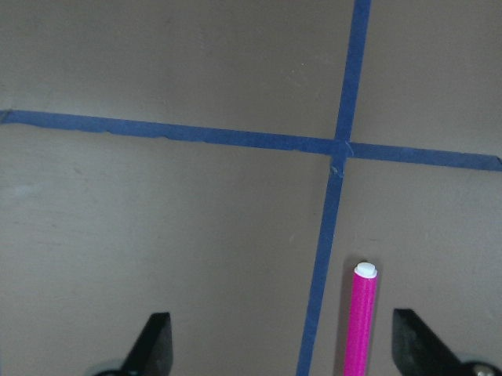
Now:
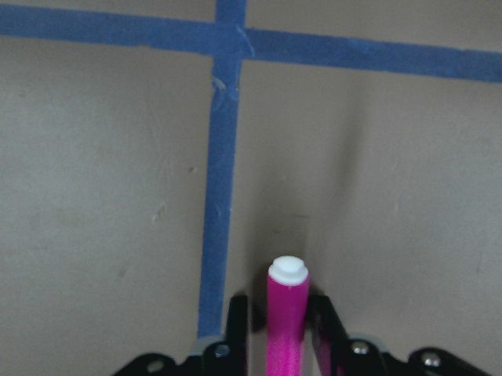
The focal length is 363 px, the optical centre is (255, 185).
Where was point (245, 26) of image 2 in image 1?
[350, 141]
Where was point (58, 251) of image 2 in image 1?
[233, 258]
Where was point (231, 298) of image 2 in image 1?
[329, 286]
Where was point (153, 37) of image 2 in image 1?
[301, 146]
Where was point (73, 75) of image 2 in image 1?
[257, 164]
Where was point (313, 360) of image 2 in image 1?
[375, 326]
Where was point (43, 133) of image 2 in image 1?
[236, 193]
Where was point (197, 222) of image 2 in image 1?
[314, 242]
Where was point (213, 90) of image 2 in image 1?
[330, 172]
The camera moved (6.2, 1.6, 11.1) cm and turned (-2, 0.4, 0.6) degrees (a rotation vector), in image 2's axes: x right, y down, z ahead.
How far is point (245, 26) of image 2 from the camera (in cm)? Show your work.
In image 1: (350, 141)
Lens distortion: small
Corrected for the turn = (350, 141) rotated by (2, -0.4, -0.6) degrees = (347, 127)
Disparity in x = 347 - 245 = 102 px
Pixels from centre = 347 - 255 = 92 px
Depth = (focal length · move right - pixels from centre · move ahead) / disparity = (363 · 6.2 - 92 · 11.1) / 102 = (2250.6 - 1021.2) / 102 = 1229.4 / 102 = 12.1 cm
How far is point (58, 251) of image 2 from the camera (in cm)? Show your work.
In image 1: (233, 258)
Lens distortion: small
Corrected for the turn = (233, 258) rotated by (2, -0.4, -0.6) degrees = (231, 245)
Disparity in x = 231 - 58 = 173 px
Pixels from centre = 231 - 255 = -24 px
Depth = (focal length · move right - pixels from centre · move ahead) / disparity = (363 · 6.2 - (-24) · 11.1) / 173 = (2250.6 - (-266.4)) / 173 = 2517 / 173 = 14.5 cm
